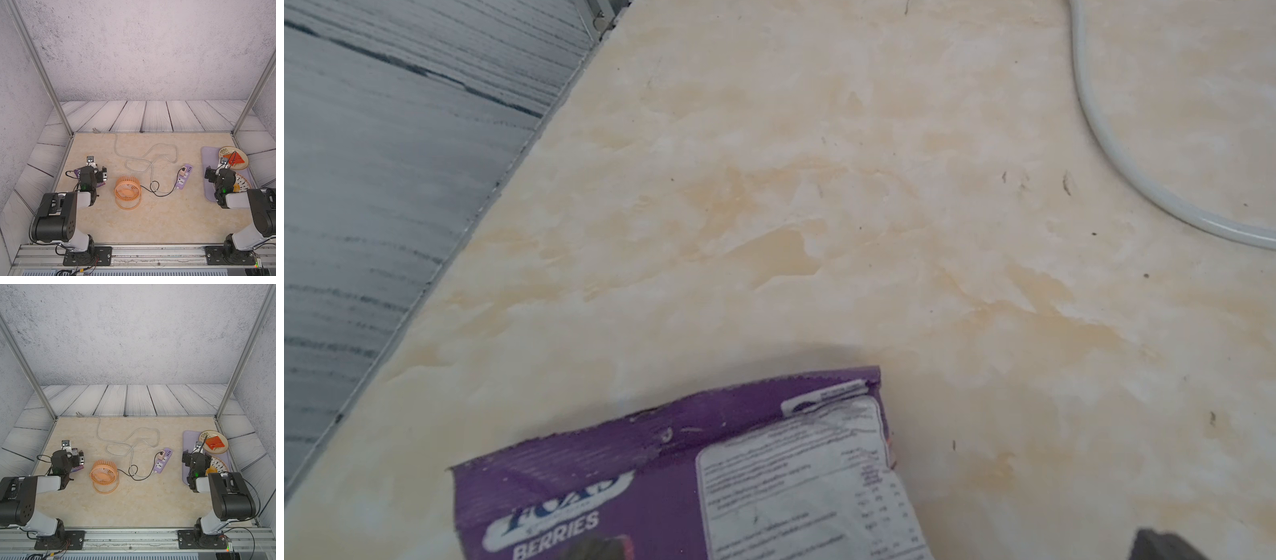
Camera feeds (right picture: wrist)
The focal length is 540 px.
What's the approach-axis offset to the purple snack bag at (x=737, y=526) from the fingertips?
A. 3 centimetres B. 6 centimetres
A.
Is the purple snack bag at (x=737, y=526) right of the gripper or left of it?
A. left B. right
A.
